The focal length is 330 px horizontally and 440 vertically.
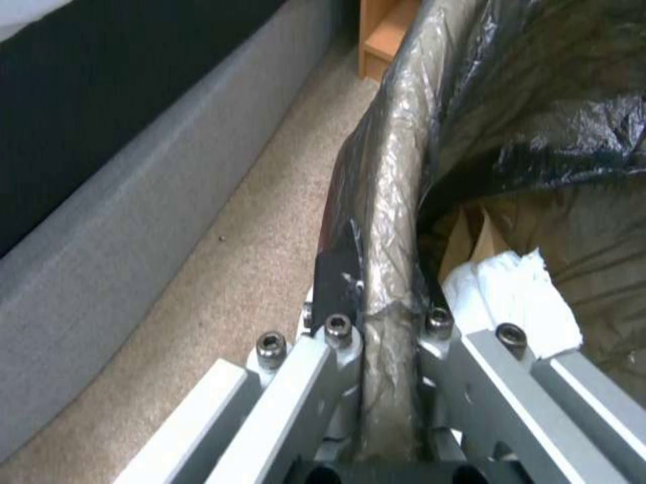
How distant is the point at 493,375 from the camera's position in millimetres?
72

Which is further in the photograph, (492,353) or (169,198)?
(169,198)

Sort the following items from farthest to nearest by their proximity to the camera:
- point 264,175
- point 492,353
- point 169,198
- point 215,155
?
point 264,175 → point 215,155 → point 169,198 → point 492,353

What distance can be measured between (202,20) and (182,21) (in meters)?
0.034

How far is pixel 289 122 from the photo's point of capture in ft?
2.257

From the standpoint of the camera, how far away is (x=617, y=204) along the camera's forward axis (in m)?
0.213

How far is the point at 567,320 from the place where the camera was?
8.72 inches

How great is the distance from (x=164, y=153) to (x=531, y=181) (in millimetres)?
427

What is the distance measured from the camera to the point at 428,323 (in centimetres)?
9.6

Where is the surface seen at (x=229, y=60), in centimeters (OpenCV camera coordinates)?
(-14.0, -21.2, 49.7)

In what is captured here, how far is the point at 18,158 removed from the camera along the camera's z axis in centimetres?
31.2

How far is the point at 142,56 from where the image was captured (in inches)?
14.72

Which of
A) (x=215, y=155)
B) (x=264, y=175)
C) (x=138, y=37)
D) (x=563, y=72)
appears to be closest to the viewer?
(x=563, y=72)

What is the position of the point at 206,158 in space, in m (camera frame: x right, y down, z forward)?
(-0.181, -0.105, 0.518)

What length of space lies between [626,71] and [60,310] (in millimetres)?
541

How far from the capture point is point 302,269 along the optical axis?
0.543 m

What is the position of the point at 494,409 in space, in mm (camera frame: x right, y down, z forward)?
(38, 27, 72)

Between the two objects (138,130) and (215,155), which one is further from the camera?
(215,155)

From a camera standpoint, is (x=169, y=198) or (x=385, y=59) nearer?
(x=169, y=198)

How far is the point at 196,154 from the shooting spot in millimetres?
498

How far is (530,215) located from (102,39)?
0.411 m

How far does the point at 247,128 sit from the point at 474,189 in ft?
1.461

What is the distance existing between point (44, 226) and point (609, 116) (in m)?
0.499
